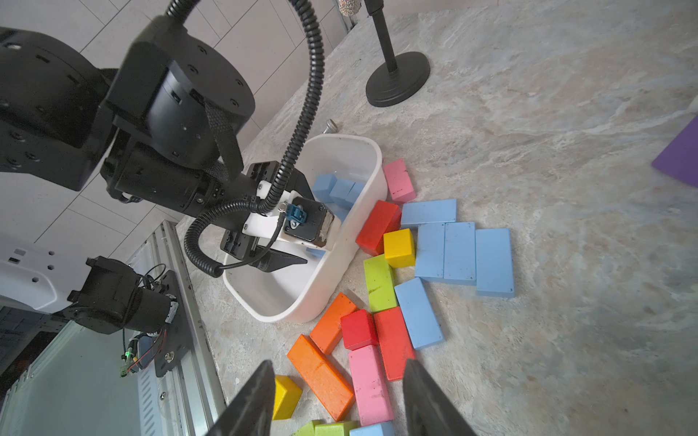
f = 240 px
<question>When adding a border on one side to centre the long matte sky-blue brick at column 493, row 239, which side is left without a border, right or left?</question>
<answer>left</answer>
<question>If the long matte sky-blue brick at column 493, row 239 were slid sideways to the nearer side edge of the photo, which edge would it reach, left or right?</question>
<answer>right</answer>
